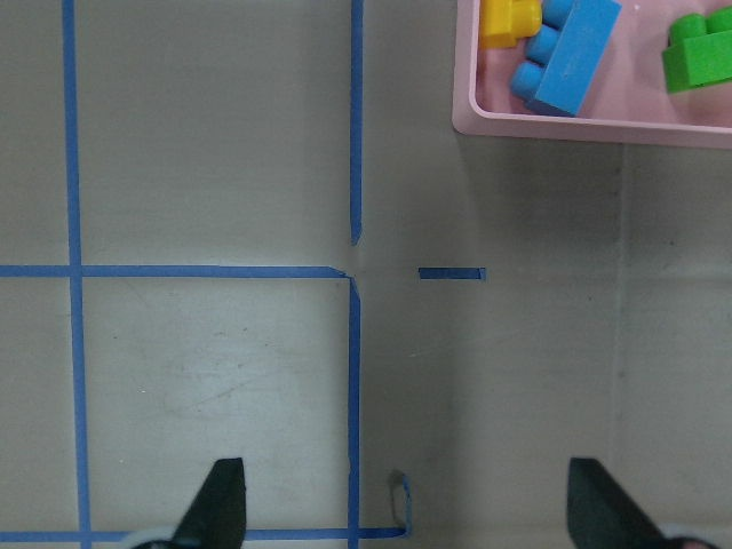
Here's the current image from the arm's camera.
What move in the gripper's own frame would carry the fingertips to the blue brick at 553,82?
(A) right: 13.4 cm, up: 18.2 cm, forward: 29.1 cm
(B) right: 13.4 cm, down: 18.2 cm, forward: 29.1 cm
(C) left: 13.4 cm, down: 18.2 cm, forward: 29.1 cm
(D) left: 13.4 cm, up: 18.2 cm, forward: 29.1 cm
A
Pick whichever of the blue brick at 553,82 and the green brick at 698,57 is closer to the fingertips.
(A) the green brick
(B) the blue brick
B
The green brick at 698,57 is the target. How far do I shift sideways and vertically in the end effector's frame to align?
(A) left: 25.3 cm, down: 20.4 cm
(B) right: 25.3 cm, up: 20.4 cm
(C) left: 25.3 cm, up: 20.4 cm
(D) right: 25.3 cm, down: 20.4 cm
B
